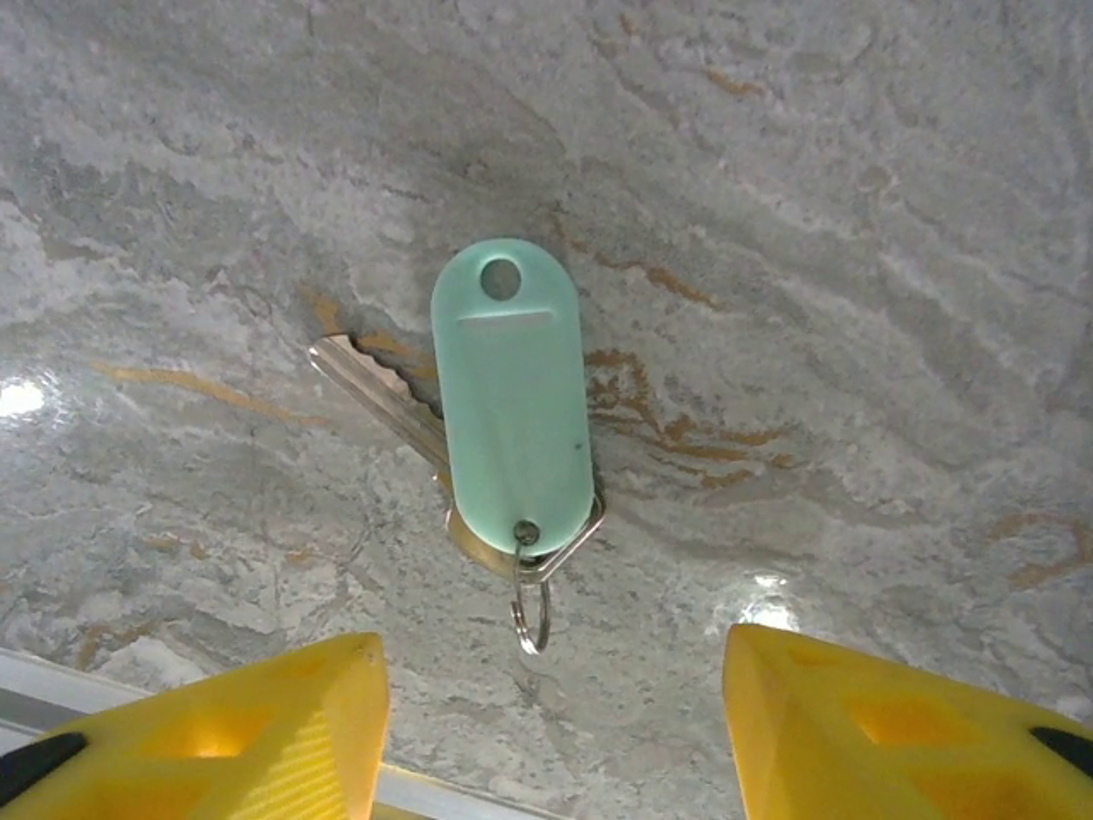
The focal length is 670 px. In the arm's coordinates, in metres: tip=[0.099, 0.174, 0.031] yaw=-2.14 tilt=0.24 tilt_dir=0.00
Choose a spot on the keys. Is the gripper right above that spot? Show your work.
Keys: pixel (513, 410)
Spot straight below the gripper: (570, 590)
Gap right in the picture ≈ -0.008 m
Gap up in the picture ≈ 0.032 m
Picture right, in the arm's axes = (cos(yaw), sin(yaw)) = (cos(-2.14), sin(-2.14)) = (-0.539, -0.842)
Picture up, in the arm's axes = (-sin(yaw), cos(yaw)) = (0.842, -0.539)
Move = gap right × picture right + gap up × picture up = -0.008 × (-0.539, -0.842) + 0.032 × (0.842, -0.539) = (0.031, -0.011) m
Goal = tip + move = (0.099, 0.174) + (0.031, -0.011) = (0.130, 0.163) m
Distance to move = √(0.031² + (-0.011)²) = 0.033 m
Lined up (within 0.02 m)? 0.033 ≥ 0.02, so no
